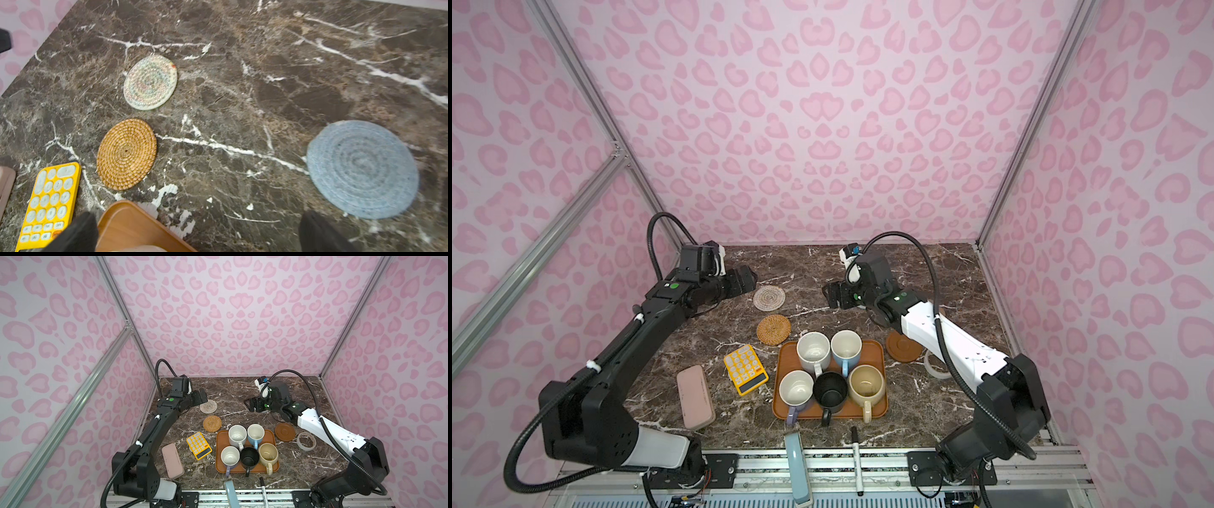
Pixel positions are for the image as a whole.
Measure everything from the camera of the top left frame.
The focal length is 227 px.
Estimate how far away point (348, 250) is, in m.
0.069
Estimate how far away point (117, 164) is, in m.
0.360
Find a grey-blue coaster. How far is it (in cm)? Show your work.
Pixel: (362, 168)
Opposite edges: (331, 203), (397, 136)
Apparent size = √((397 − 331)² + (203 − 136)²) = 94 px
Real size ≈ 10.7 cm
Distance from the camera = focal length × real size ÷ apparent size = 227 × 10.7 ÷ 94 = 25.8 cm
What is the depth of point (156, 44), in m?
0.455
